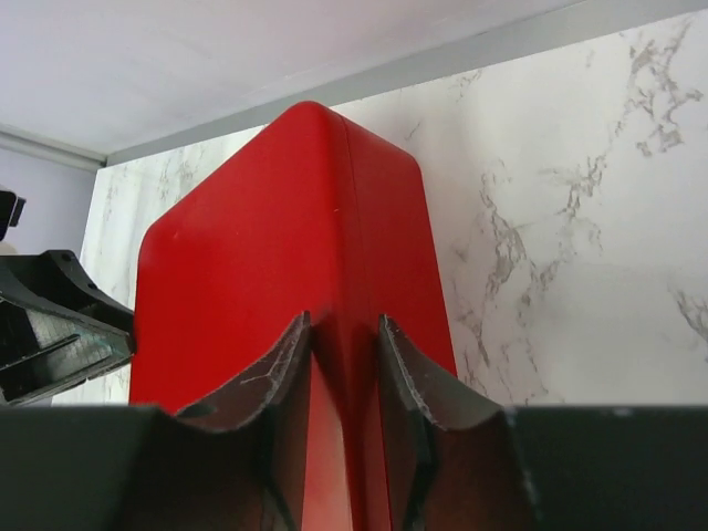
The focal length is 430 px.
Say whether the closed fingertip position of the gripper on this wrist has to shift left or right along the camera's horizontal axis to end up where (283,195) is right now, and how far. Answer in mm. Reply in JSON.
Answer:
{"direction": "left", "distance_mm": 26}

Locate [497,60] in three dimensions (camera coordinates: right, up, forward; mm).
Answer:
(67, 95, 197)

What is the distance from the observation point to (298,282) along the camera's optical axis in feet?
0.528

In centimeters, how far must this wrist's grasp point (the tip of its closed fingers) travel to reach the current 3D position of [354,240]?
3.1

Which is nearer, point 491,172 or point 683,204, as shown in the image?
point 683,204

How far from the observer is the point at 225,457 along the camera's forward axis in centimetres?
4.8

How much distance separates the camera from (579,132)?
164 mm

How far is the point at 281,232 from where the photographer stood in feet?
0.571

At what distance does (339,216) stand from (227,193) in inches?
3.26

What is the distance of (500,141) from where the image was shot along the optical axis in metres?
0.187

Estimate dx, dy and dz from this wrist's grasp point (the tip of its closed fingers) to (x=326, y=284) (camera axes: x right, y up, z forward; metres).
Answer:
(-0.007, 0.014, 0.001)

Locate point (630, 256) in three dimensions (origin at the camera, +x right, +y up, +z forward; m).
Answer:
(0.095, 0.004, 0.146)

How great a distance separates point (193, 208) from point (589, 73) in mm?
199

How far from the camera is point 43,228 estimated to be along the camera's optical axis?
2.148ft

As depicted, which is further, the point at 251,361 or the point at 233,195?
the point at 233,195

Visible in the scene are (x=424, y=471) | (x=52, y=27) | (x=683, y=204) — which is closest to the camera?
(x=424, y=471)

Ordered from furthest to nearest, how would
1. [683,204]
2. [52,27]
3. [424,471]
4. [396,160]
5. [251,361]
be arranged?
[52,27], [396,160], [251,361], [683,204], [424,471]

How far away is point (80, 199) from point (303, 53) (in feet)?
1.924

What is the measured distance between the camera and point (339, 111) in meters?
0.264

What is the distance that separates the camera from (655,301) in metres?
0.139

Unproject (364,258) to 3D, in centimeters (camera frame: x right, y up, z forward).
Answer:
(0.5, 0.3, 15.9)

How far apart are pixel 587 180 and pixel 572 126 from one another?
24mm

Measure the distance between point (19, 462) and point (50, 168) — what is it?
0.776m

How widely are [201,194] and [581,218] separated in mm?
184

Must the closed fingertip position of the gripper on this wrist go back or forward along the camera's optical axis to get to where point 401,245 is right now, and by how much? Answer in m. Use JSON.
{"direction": "forward", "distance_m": 0.030}

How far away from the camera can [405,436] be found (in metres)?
0.083

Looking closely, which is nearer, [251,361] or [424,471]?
[424,471]
